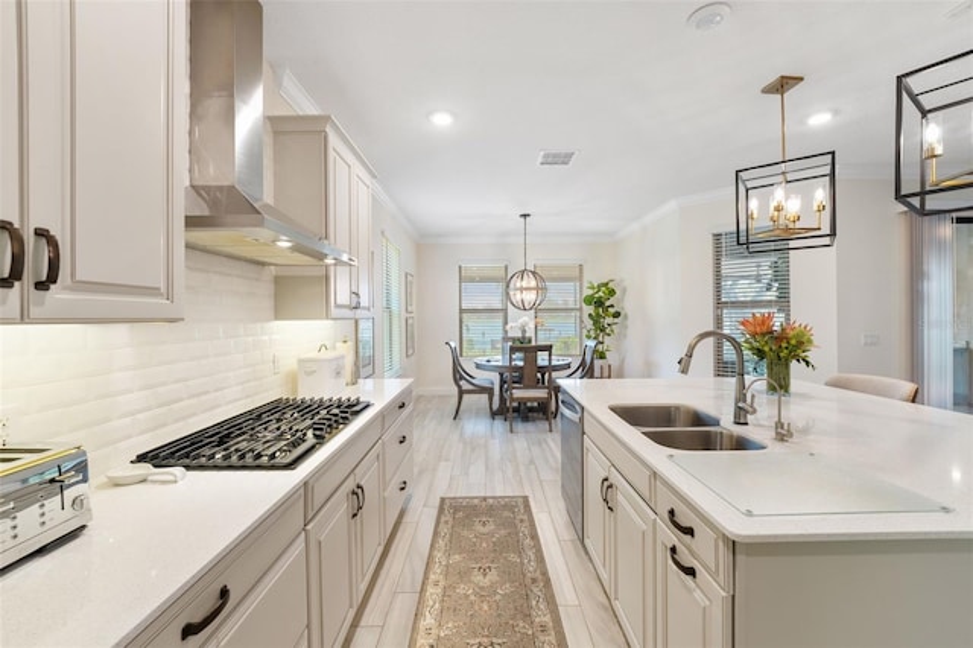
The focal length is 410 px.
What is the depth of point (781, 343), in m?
2.145
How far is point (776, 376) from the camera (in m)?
2.166
